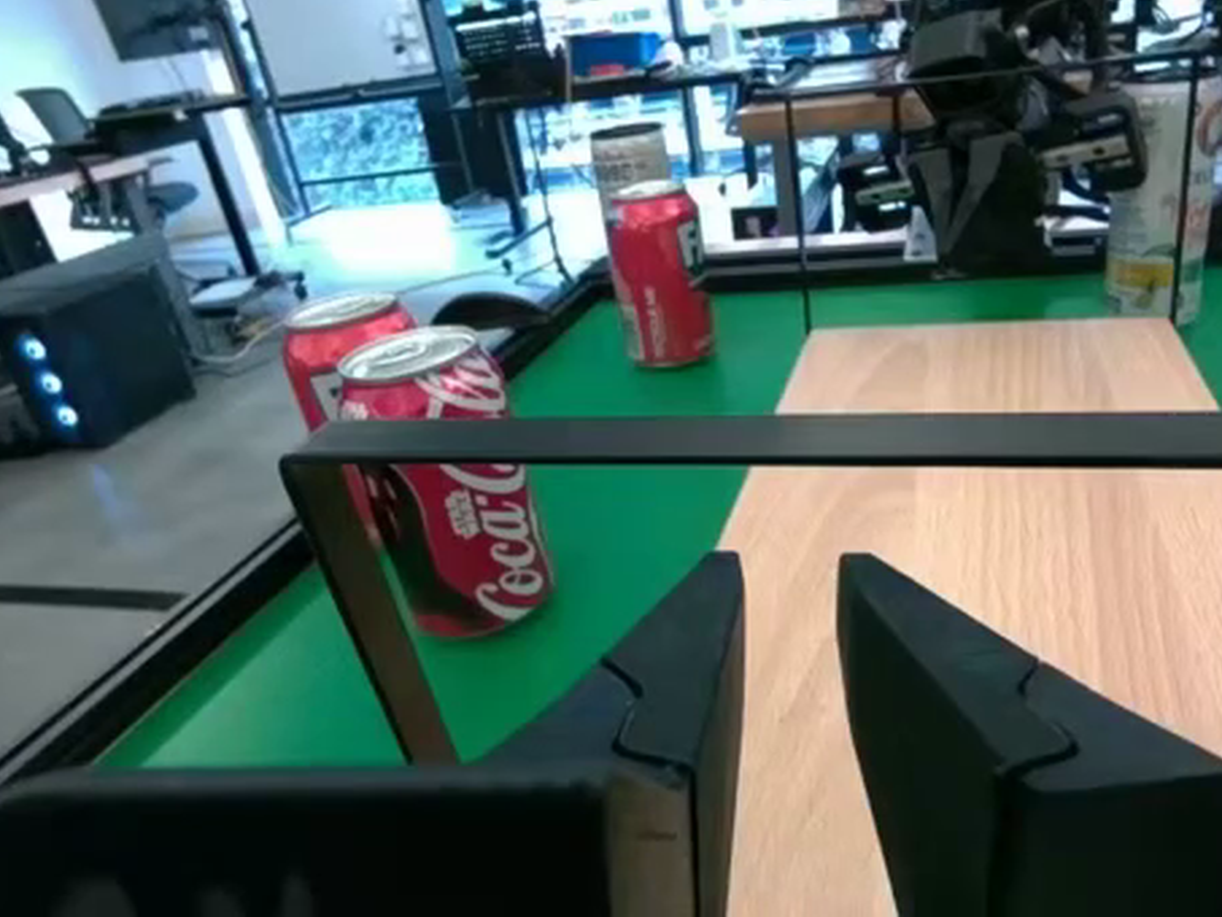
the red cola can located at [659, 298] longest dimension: 12.5 cm
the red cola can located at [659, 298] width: 5.9 cm
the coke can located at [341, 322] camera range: 40.5 cm
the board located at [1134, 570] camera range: 27.9 cm
